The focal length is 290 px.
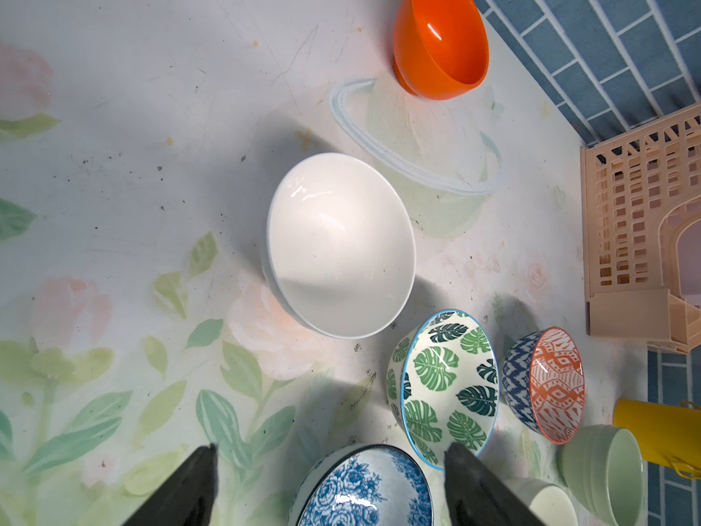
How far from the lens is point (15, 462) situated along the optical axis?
13.9 cm

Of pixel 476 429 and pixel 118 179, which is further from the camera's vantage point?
pixel 476 429

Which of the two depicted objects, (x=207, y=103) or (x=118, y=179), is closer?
(x=118, y=179)

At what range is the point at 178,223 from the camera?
0.200 m

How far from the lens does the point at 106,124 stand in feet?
0.608

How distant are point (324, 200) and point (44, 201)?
0.572 ft

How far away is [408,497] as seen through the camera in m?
0.224

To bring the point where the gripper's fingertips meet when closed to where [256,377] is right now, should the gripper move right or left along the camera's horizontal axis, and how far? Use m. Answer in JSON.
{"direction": "left", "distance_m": 0.065}

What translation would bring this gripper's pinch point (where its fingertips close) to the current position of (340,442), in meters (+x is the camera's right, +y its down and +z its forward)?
(-0.003, 0.088, 0.152)

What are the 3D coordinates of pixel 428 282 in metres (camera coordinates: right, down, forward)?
(0.083, 0.022, 0.328)

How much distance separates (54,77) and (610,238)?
2.304 ft

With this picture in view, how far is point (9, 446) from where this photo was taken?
139mm

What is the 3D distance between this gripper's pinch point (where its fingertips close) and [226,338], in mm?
143

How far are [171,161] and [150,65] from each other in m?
0.064

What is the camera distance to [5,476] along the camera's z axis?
13.6cm

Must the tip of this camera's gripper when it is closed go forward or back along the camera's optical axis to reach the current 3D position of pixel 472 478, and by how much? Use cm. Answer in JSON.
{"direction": "back", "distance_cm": 1.8}

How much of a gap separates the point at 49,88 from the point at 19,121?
1.03 inches

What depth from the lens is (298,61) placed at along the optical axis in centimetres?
27.2

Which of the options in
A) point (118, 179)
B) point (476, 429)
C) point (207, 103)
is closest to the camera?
point (118, 179)

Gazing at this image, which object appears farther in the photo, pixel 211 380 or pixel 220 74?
pixel 220 74

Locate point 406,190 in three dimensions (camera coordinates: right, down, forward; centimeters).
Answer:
(5.9, -7.1, 32.7)

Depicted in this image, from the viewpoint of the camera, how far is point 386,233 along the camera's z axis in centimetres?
24.2

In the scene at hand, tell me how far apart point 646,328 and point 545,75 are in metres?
0.409

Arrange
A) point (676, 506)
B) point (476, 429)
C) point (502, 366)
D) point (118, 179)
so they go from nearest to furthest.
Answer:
point (118, 179) → point (476, 429) → point (502, 366) → point (676, 506)

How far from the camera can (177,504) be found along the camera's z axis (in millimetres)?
64

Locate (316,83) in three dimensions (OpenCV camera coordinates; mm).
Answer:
(-32, -154, 280)

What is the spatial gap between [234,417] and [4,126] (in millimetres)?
215
